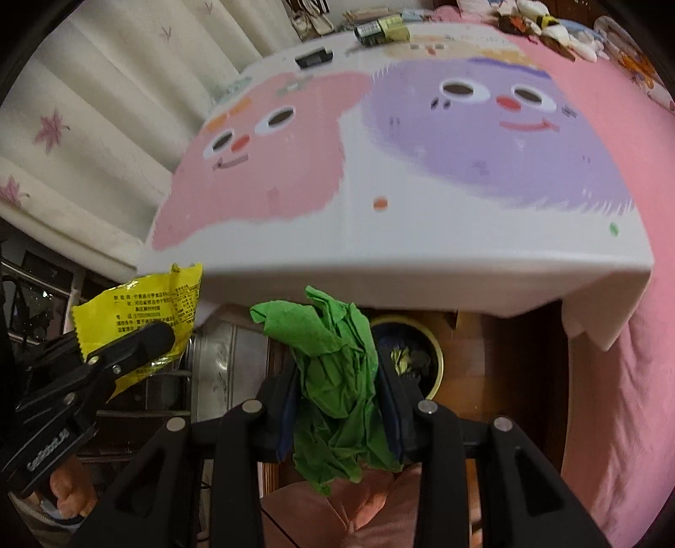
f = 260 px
Which sits further from the lens, the spot at (x=380, y=261) or the spot at (x=140, y=141)? -> The spot at (x=140, y=141)
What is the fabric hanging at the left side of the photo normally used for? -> Covering a window
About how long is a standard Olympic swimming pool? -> An Olympic swimming pool is 50 metres long.
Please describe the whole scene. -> A table covered with a white cloth showing pink and purple cartoon faces stands between a pale curtain and pink bedding. In front of it, black grippers hold a crumpled green item and a yellow wrapper with printed writing. A round bin with a yellow rim sits on the floor below the table.
Need depth of the bin at (x=437, y=358) from the camera. No need to be exact. -> Approx. 53 cm
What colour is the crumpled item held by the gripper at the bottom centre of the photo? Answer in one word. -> Green
